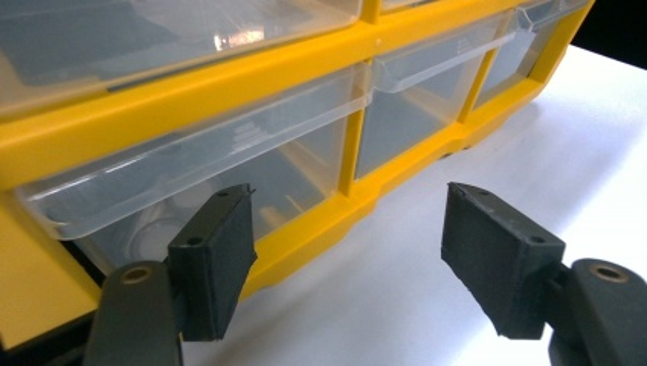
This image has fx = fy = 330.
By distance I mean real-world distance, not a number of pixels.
The spot at pixel (x=574, y=138) and the spot at pixel (x=542, y=154) sit about 4.9 centimetres from each other.
The camera is separated from the spot at pixel (x=571, y=134) by 29.2 centimetres.
The z-distance from the camera to the spot at pixel (x=377, y=240) is 20.0 centimetres.
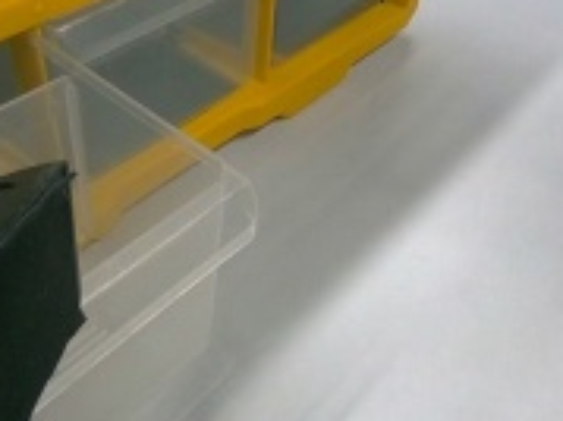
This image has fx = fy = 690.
The spot at pixel (x=265, y=190) and the spot at pixel (x=394, y=127) sit about 8.7 centimetres from each other.
The camera is separated from the spot at pixel (x=372, y=54) by 41.0 centimetres.
The z-distance from the camera to the spot at pixel (x=290, y=303) is 27.8 centimetres.
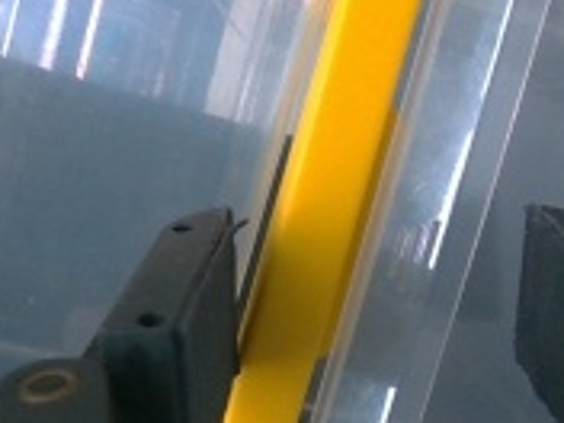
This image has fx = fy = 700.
The spot at pixel (x=318, y=27) and the spot at pixel (x=414, y=30) sit about 1.5 centimetres from each other.
The camera is separated from the spot at pixel (x=414, y=30) by 10.2 centimetres.
The z-distance from the camera to the spot at pixel (x=427, y=84) is 10.3 centimetres.
